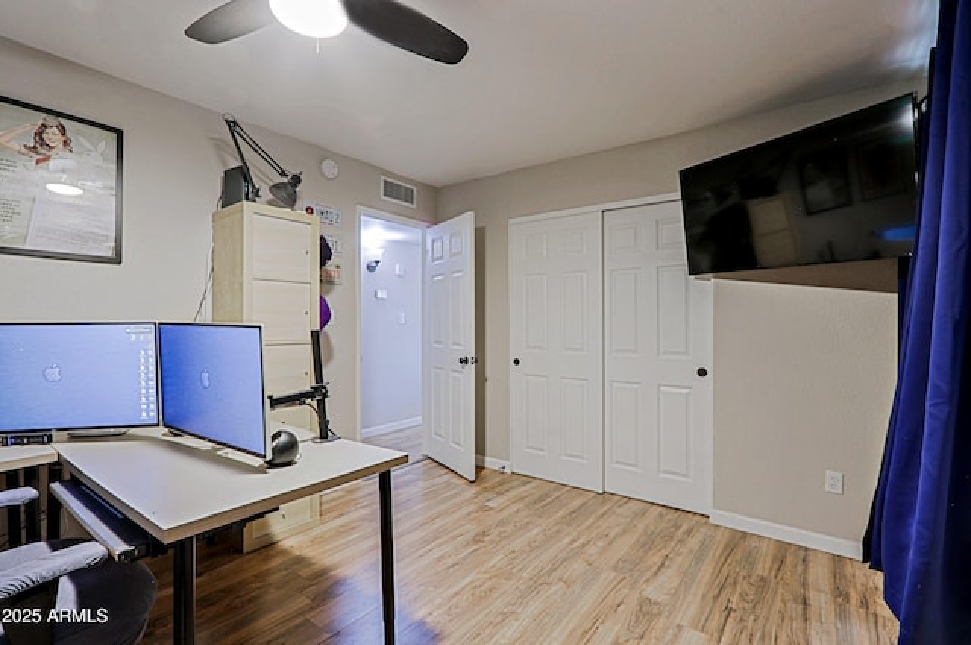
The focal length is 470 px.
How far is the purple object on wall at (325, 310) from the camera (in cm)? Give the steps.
Opposite edges: (324, 296), (323, 329)
Physical span ~ 21.9 cm
Span in pixels = sqrt((324 - 323)**2 + (329 - 296)**2) = 33 px
Distance = focal length * physical span / span in pixels = 470 * 21.9 / 33 = 311.9 cm
